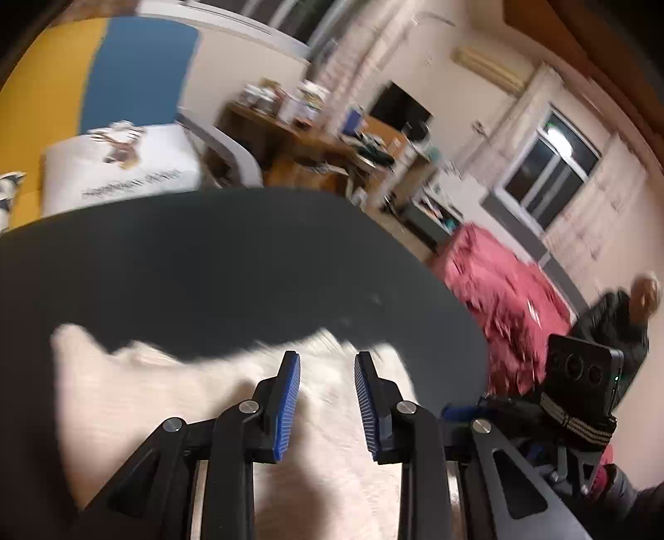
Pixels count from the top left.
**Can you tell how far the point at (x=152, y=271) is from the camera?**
20.5 centimetres

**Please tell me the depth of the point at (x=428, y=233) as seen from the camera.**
233.0 centimetres

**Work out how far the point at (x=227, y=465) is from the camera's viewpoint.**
4.9 centimetres

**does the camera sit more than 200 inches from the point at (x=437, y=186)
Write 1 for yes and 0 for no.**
0

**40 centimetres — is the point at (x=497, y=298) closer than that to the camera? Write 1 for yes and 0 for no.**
0

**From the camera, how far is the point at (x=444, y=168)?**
225.6 centimetres

